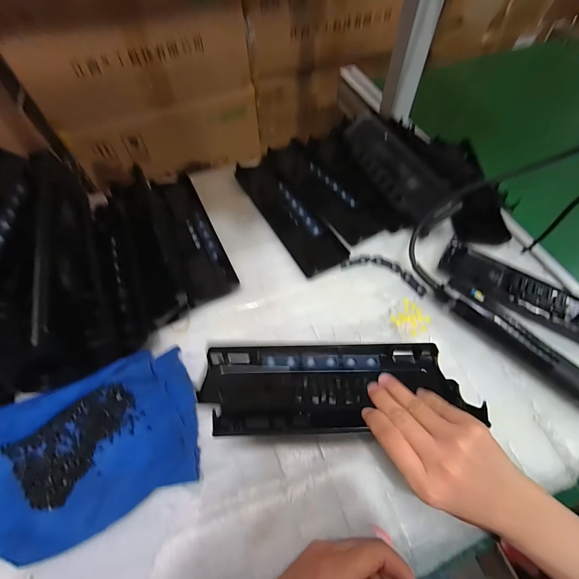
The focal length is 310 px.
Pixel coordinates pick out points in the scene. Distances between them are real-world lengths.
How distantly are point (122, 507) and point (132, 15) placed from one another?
936 mm

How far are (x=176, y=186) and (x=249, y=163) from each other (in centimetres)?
12.9

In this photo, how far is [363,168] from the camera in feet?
1.652

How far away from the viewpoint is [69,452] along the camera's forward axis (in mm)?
310

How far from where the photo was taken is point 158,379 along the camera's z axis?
34.1cm

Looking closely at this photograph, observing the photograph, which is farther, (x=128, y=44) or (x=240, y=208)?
(x=128, y=44)

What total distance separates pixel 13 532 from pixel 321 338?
13.30 inches

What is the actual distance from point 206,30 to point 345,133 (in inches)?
20.81

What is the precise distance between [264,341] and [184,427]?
0.122 meters

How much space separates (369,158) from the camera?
19.51 inches

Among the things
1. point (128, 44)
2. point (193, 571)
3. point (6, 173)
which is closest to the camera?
point (193, 571)

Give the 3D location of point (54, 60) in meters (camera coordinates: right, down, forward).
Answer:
(-0.533, -0.519, 0.705)

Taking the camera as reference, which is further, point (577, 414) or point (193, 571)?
point (577, 414)

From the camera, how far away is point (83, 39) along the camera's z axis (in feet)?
2.299

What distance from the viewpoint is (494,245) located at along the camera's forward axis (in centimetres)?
43.5

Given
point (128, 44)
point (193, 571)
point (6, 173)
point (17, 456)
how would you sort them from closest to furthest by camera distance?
1. point (193, 571)
2. point (17, 456)
3. point (6, 173)
4. point (128, 44)

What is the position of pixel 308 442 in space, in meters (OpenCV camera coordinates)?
(0.019, 0.156, 0.317)

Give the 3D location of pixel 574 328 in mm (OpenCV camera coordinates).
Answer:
(345, 47, 375)

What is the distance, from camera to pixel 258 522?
0.926 feet

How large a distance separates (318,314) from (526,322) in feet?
0.832

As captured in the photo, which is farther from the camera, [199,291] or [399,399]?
[199,291]

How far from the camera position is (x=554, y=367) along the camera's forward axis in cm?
32.3

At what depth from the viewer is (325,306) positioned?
1.302 feet
